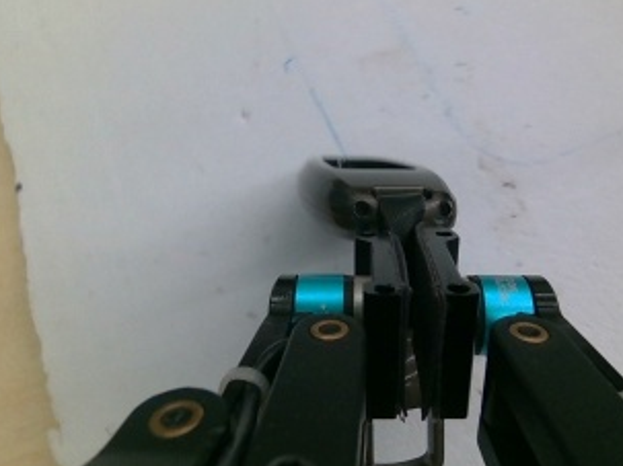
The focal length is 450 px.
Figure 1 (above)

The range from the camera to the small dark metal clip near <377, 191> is 12 centimetres.
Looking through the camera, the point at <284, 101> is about 21 centimetres away.
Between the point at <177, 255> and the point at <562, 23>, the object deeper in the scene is the point at <562, 23>.
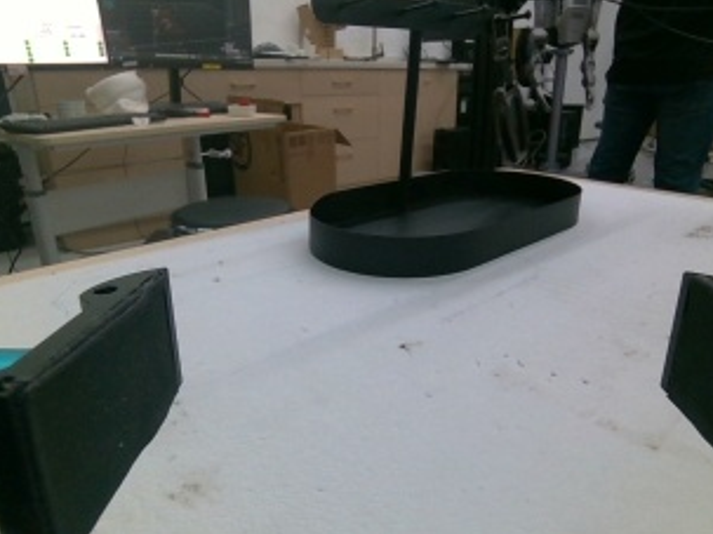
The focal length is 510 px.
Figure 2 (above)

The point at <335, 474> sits 19 centimetres from the camera.
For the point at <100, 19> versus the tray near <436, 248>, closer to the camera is the tray near <436, 248>.
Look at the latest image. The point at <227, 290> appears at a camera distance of 34 centimetres.
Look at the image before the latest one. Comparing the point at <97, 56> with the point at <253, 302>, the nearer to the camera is the point at <253, 302>.
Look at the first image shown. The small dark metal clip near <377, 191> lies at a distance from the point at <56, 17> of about 20 centimetres.
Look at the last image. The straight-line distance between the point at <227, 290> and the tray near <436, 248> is 15 centimetres.
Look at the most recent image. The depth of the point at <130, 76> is 167 centimetres.
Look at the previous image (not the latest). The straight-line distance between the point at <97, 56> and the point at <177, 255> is 11 centimetres.
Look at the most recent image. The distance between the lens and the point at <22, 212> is 225 centimetres.
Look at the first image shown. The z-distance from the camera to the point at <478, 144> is 20 centimetres.
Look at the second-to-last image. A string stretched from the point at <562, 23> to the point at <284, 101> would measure 15 centimetres.
